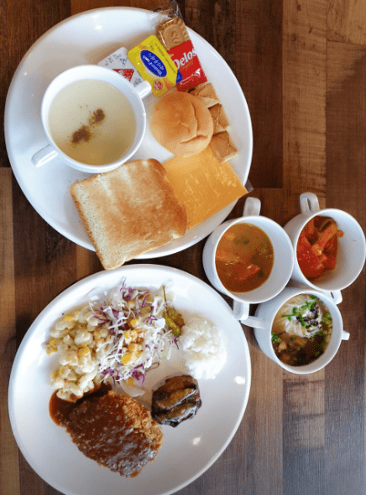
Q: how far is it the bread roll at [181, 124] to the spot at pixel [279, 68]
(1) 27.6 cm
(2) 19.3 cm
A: 2
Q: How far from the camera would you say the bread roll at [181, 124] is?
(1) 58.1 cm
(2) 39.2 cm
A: 1
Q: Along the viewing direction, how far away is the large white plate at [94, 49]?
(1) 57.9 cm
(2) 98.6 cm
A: 1
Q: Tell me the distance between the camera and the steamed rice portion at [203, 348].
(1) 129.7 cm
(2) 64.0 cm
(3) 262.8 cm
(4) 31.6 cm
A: 2
